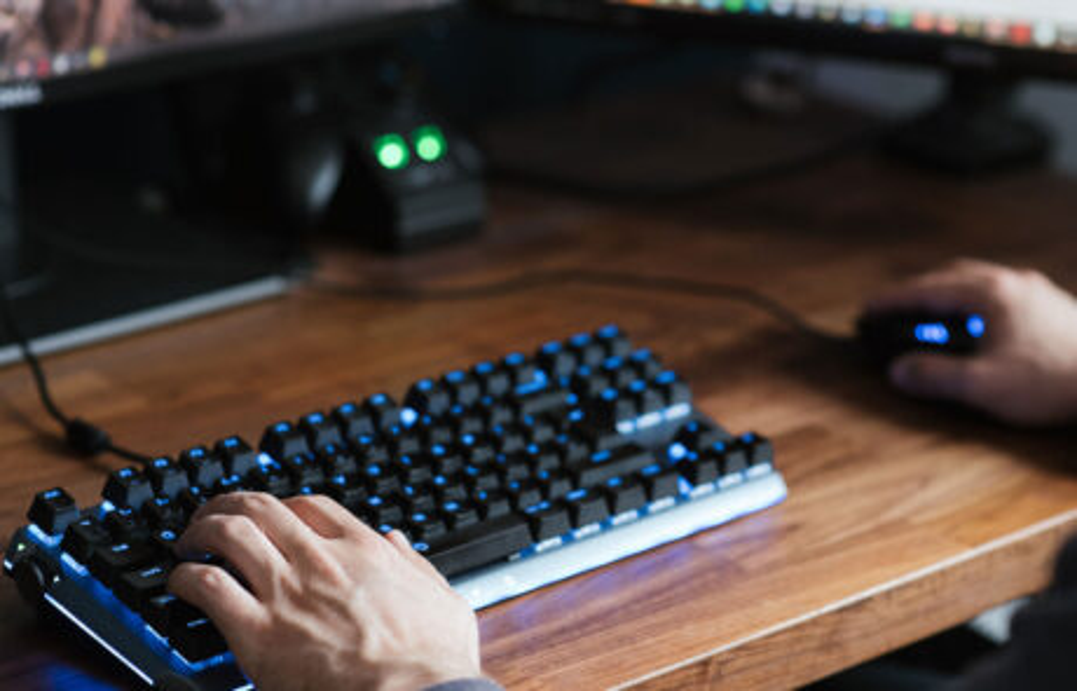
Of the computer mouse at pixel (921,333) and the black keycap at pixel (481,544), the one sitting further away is the computer mouse.
